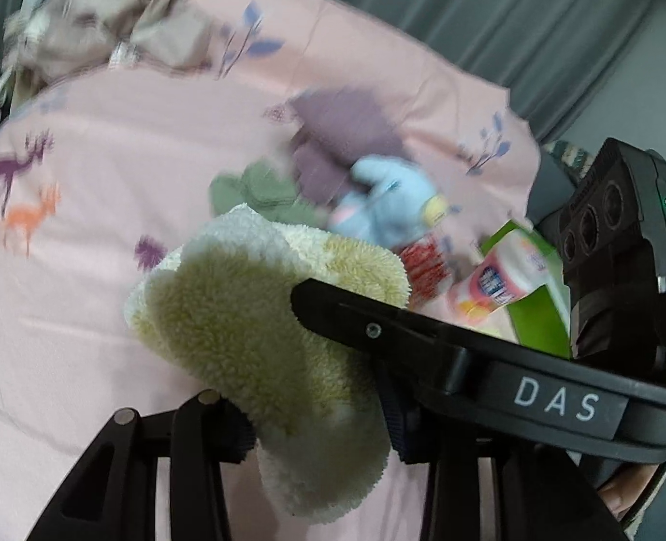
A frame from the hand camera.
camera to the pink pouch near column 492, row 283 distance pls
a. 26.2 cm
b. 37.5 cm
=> a
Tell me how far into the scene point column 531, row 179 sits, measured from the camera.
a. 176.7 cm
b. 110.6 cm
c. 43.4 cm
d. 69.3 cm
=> d
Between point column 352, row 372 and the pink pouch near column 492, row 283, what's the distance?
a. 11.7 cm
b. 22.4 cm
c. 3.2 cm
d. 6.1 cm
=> b
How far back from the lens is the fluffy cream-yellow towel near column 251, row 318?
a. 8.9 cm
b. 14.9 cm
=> a
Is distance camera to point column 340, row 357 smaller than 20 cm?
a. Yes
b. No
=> a
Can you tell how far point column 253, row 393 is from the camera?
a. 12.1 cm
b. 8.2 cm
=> b
